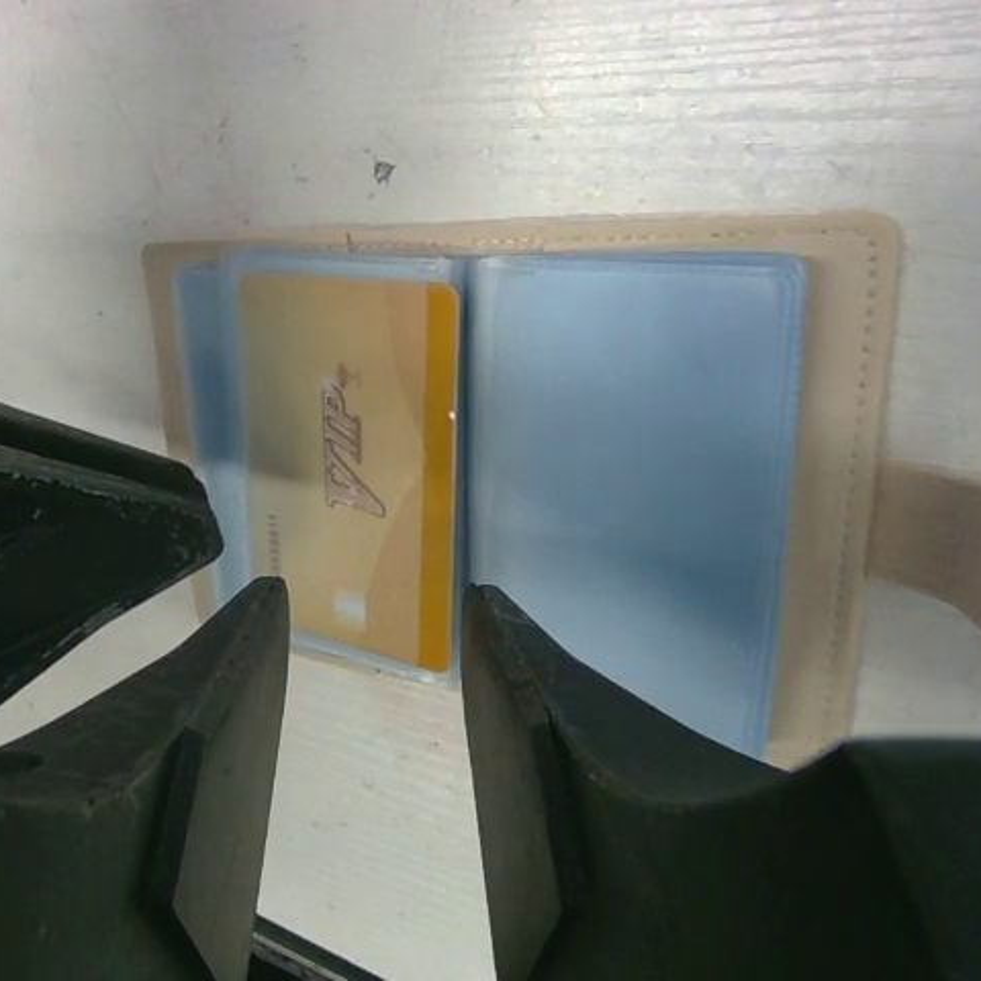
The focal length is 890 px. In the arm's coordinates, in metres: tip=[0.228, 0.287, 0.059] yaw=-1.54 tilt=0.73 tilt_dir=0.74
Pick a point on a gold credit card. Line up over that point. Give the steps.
Gold credit card: at (350, 338)
Where the gripper would land: (487, 510)
Offset right in the picture ≈ -0.036 m
Offset up in the picture ≈ 0.032 m
Picture right, in the arm's axes = (cos(yaw), sin(yaw)) = (cos(-1.54), sin(-1.54)) = (0.031, -1.000)
Picture up, in the arm's axes = (-sin(yaw), cos(yaw)) = (1.000, 0.031)
Move = offset right · picture right + offset up · picture up = -0.036 · (0.031, -1.000) + 0.032 · (1.000, 0.031) = (0.031, 0.037) m
Goal = tip + move = (0.228, 0.287) + (0.031, 0.037) = (0.259, 0.324) m
Distance to move = √(0.031² + 0.037²) = 0.048 m
Lined up to begin with (within 0.02 m)? 0.048 ≥ 0.02, so no
